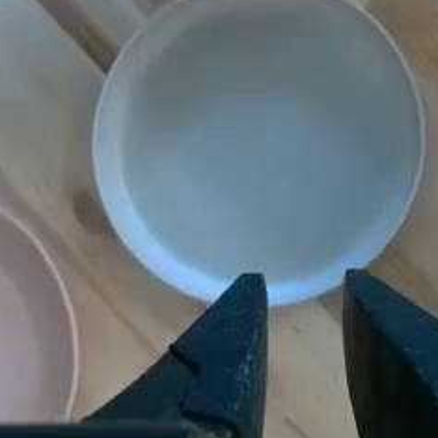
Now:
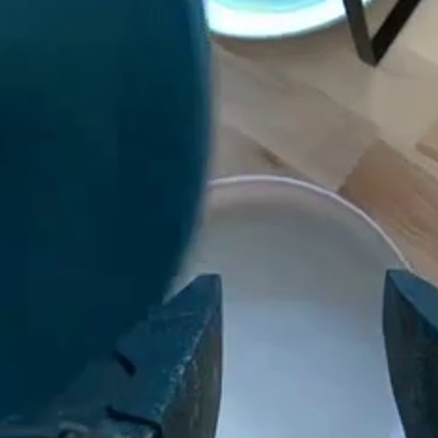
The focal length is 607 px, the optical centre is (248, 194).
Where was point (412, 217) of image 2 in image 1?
[424, 46]
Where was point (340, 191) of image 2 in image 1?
[365, 8]
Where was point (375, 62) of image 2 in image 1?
out of view
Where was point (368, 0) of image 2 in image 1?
out of view
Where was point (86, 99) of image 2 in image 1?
out of view
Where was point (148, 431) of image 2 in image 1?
on the gripper
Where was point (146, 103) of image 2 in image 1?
out of view
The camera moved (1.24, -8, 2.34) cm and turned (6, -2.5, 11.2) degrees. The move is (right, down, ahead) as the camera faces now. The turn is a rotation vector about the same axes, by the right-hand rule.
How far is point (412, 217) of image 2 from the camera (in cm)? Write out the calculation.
Same point in image 1: (424, 46)
Lens distortion: small
Corrected for the turn = (424, 46) rotated by (-6, 2.5, -11.2) degrees = (423, 77)
Parallax in y = 77 - 217 = -140 px
Pixels from centre = 77 - 194 = -117 px
Depth = (focal length × move down - pixels from centre × move ahead) / parallax = (607 × (-8) - (-117) × 2.34) / (-140) = (-4856 - (-273.78)) / (-140) = -4582.22 / (-140) = 32.7 cm
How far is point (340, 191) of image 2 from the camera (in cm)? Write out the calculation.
Same point in image 1: (365, 8)
Lens distortion: small
Corrected for the turn = (365, 8) rotated by (-6, 2.5, -11.2) degrees = (357, 53)
Parallax in y = 53 - 191 = -138 px
Pixels from centre = 53 - 194 = -141 px
Depth = (focal length × move down - pixels from centre × move ahead) / parallax = (607 × (-8) - (-141) × 2.34) / (-138) = (-4856 - (-329.94)) / (-138) = -4526.06 / (-138) = 32.8 cm
